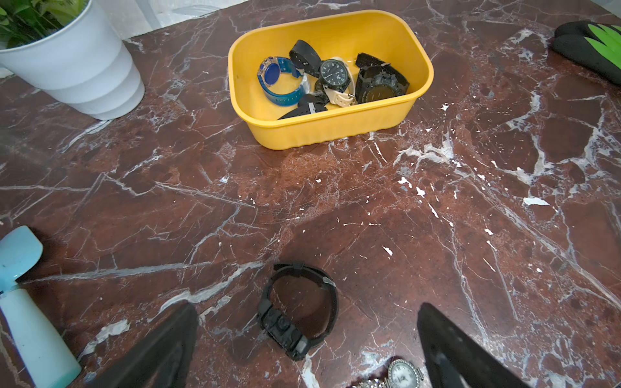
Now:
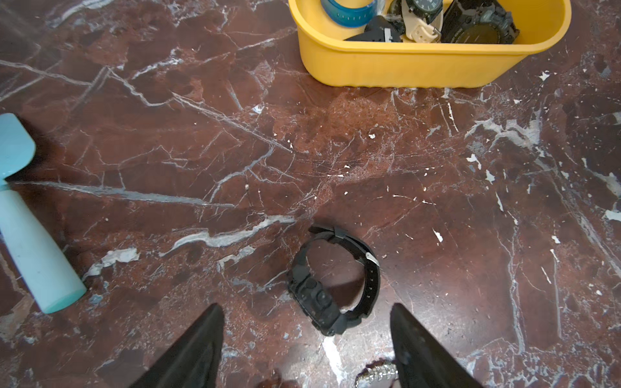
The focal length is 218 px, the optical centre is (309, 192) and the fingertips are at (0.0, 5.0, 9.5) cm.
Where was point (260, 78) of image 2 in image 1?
[224, 155]
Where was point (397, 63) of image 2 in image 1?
[322, 125]
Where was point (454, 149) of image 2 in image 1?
[387, 176]
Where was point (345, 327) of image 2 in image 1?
[308, 347]
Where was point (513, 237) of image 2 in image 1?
[452, 238]
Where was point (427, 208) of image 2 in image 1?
[373, 229]
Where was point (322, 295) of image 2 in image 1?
[281, 319]
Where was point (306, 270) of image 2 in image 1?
[270, 303]
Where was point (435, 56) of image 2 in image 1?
[345, 115]
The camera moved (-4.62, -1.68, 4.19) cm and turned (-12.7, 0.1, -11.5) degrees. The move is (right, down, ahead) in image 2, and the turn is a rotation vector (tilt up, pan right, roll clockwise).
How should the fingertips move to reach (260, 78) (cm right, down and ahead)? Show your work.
In image 1: (224, 155)
Lens distortion: small
Without the rotation = (224, 155) rotated by (12.7, -0.1, 11.5) degrees = (232, 85)
Disparity in x = 232 - 260 = -28 px
Pixels from centre = 232 - 309 = -77 px
Depth = (focal length * move right - pixels from centre * move ahead) / disparity = (218 * (-4.62) - (-77) * 4.19) / (-28) = (-1007.16 - (-322.63)) / (-28) = -684.53 / (-28) = 24.4 cm
Right of the camera ≈ -5.5 cm
Down from the camera ≈ -12.1 cm
From the fingertips = (right, down, depth) - fingertips = (-5.5, -12.1, 24.4) - (0.0, 5.0, 9.5) = (-5.5, -17.1, 14.9) cm
Between the fingers? no
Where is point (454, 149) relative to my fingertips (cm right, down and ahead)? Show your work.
In image 1: (387, 176)
Lens distortion: small
Without the rotation = (387, 176) rotated by (12.7, -0.1, 11.5) degrees = (396, 143)
Disparity in x = 396 - 454 = -58 px
Pixels from centre = 396 - 309 = 87 px
Depth = (focal length * move right - pixels from centre * move ahead) / disparity = (218 * (-4.62) - 87 * 4.19) / (-58) = (-1007.16 - 364.53) / (-58) = -1371.69 / (-58) = 23.6 cm
Right of the camera ≈ 15.8 cm
Down from the camera ≈ -4.4 cm
From the fingertips = (right, down, depth) - fingertips = (15.8, -4.4, 23.6) - (0.0, 5.0, 9.5) = (15.8, -9.4, 14.1) cm
Between the fingers? no
